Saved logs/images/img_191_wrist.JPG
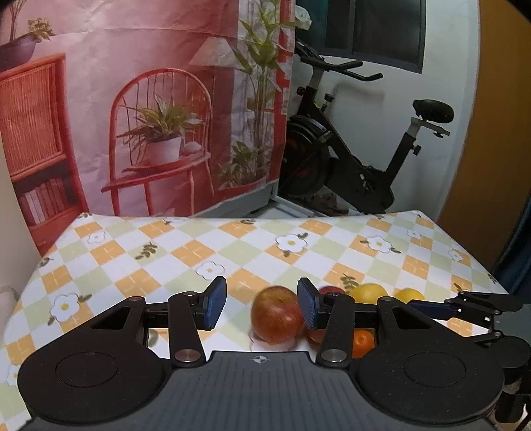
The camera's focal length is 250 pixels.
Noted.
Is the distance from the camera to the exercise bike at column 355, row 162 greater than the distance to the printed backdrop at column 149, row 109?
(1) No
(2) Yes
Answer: 2
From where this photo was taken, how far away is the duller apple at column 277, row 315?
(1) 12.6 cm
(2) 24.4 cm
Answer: 2
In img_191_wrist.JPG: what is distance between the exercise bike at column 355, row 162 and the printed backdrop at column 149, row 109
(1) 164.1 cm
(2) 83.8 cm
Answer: 2
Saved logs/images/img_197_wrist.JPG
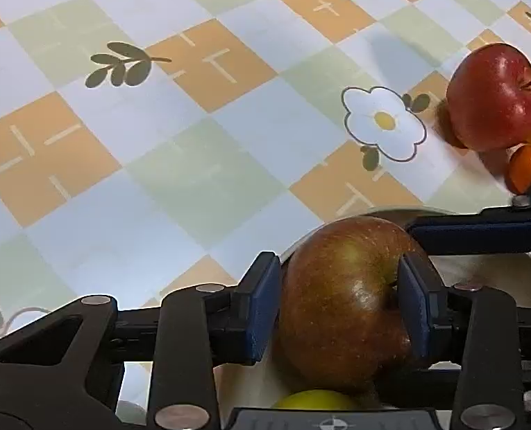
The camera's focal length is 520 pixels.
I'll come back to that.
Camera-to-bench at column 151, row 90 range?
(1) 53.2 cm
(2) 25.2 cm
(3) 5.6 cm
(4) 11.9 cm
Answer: 2
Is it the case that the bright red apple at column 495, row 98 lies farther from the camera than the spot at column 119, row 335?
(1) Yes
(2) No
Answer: 1
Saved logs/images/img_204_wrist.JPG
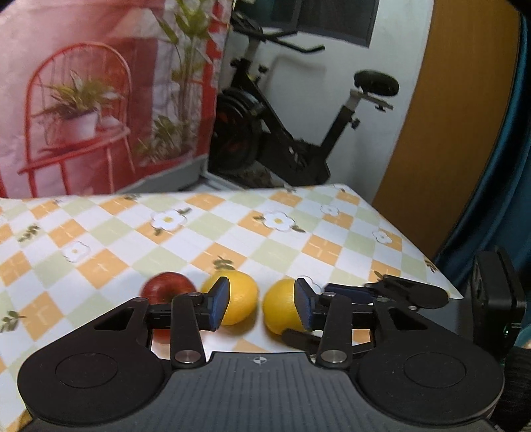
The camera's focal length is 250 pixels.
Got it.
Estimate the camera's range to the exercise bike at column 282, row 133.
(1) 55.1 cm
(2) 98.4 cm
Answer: 2
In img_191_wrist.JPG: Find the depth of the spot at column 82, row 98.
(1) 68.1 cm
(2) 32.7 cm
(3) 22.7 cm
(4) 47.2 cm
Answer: 4
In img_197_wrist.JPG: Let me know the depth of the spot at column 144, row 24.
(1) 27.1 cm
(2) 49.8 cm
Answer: 1
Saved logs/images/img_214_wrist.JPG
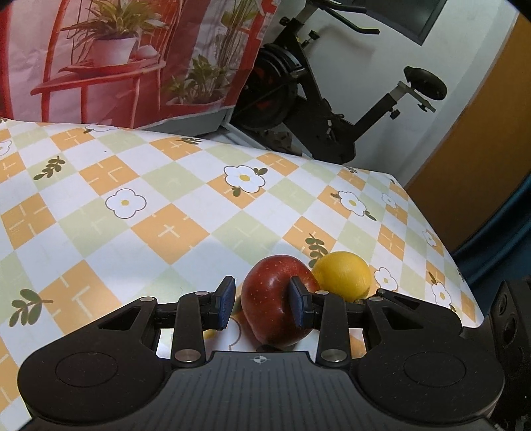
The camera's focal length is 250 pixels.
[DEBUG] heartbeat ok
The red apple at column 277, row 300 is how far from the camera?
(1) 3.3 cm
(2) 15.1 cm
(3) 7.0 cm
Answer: 2
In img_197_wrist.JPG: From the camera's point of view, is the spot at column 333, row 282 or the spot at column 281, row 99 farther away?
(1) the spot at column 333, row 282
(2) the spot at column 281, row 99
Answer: 2
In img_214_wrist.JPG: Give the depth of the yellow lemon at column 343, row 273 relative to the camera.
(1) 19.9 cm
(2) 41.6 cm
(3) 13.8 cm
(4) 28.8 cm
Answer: 1
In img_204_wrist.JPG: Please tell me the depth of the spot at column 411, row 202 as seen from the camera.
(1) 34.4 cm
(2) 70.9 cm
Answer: 2
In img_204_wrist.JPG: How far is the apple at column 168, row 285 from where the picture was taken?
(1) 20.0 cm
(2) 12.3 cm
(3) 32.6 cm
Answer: 1
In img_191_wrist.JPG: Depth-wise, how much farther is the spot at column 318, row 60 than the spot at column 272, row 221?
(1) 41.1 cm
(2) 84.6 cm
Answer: 1
